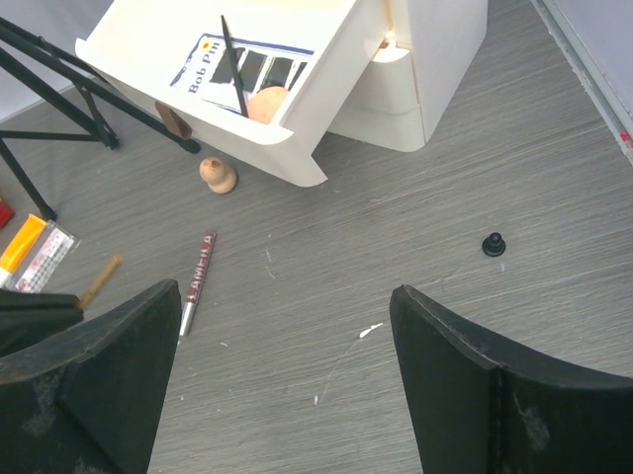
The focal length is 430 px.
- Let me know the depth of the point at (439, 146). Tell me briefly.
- Looks like 0.488 meters.
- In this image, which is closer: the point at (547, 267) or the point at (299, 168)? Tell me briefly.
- The point at (299, 168).
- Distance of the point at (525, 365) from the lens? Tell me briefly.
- The camera is 0.078 meters from the point at (525, 365).
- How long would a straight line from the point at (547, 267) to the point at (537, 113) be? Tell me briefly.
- roughly 0.171 meters
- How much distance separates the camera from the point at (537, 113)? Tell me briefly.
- Looks like 0.469 meters.
